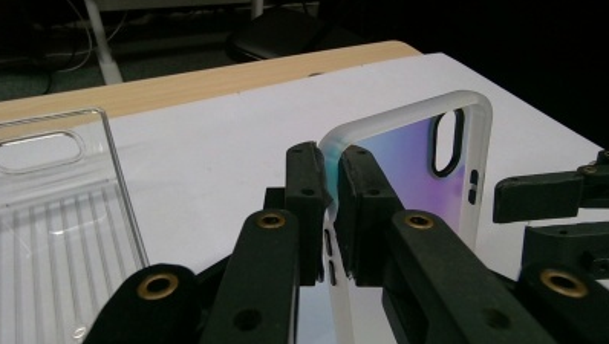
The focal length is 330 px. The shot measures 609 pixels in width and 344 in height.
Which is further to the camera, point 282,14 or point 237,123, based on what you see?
point 282,14

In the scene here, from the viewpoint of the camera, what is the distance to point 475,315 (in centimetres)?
4.8

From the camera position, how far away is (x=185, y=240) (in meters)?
0.26

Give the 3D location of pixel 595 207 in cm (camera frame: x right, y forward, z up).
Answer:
(14.8, 16.6, -1.8)

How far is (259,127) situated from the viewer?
36.9cm

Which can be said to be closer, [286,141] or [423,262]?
[423,262]

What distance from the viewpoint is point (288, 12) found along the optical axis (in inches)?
44.77

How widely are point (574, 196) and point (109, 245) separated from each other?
0.29 meters

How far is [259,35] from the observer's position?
99.8 cm

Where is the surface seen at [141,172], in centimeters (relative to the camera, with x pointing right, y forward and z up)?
(-14.8, 30.1, 0.0)

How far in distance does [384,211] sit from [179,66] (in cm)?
173.5

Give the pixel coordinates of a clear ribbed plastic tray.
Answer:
(51, 219)

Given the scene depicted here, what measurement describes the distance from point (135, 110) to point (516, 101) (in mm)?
535

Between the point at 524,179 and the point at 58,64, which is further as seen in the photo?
the point at 58,64

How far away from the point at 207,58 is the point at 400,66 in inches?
55.58

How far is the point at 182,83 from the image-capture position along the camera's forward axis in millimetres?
443

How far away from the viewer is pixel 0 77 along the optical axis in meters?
1.36

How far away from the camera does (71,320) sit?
0.21 metres
